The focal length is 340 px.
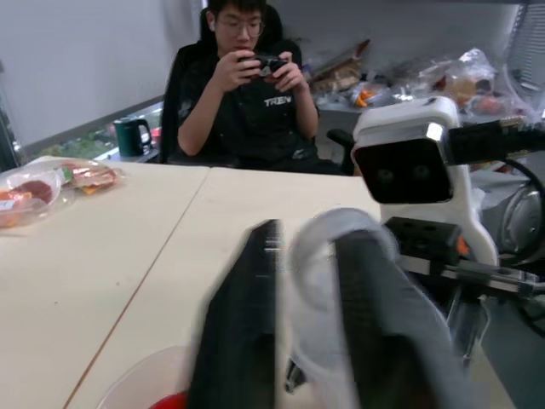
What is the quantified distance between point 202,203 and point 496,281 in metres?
0.499

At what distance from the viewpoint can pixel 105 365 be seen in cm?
31.0

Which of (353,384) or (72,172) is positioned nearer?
(353,384)

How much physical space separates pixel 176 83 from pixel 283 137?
1.209ft

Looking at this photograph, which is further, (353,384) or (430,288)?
(430,288)

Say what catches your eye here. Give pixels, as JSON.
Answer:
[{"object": "plunger ring", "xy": [328, 256]}]

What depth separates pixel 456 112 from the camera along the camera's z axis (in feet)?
0.475

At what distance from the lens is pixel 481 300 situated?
0.150m

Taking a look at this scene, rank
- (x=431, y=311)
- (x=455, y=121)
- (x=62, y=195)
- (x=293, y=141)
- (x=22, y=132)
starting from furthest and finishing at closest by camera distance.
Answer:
(x=293, y=141)
(x=22, y=132)
(x=62, y=195)
(x=455, y=121)
(x=431, y=311)

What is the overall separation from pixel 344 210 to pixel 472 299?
0.276ft

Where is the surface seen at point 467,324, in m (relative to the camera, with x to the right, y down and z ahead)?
(0.085, 0.051, 0.146)

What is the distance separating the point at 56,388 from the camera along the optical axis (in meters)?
0.288

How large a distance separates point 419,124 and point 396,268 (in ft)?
0.307

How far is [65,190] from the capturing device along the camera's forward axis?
1.830 feet

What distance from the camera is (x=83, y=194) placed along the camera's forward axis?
1.902 feet

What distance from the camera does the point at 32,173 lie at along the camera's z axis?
55.1 cm

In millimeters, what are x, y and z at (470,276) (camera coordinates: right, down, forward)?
(84, 30, 143)

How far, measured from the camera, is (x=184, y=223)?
52.5 cm
